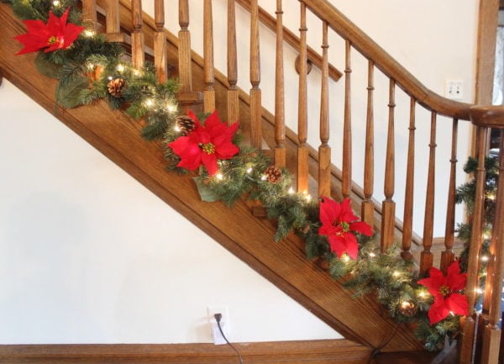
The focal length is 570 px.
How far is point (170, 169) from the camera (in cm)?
170.2
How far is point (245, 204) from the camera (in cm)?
174.9
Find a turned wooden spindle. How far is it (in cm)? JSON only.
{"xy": [325, 121], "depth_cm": 172.7}
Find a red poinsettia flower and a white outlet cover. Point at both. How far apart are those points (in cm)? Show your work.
Red poinsettia flower: at (206, 144), depth ≈ 164.1 cm
White outlet cover: at (223, 323), depth ≈ 185.8 cm
Offset across the image ≈ 57.3 cm
Depth offset = 185.8 - 164.1 = 21.7 cm
Straight-line distance = √(offset across the image² + depth offset²) = √(57.3² + 21.7²) = 61.3 cm
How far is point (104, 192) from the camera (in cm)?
179.3
